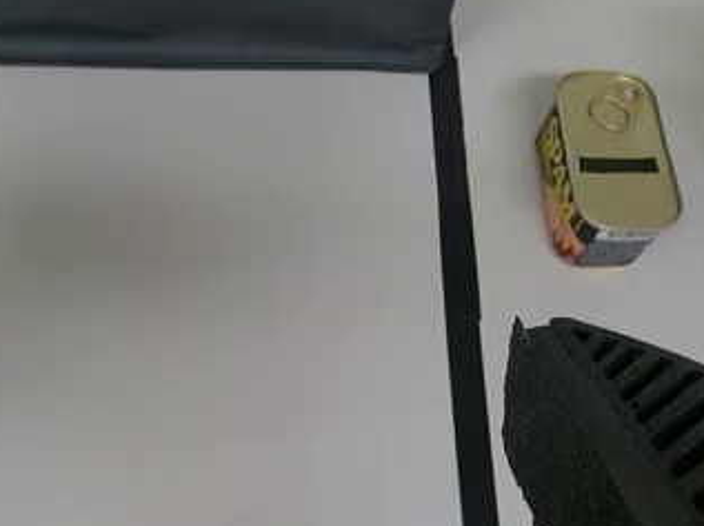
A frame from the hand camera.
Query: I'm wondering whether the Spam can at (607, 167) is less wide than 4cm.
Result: No.
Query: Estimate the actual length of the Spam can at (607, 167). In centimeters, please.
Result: 11.0
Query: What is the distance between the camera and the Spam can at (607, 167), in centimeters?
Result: 46.4
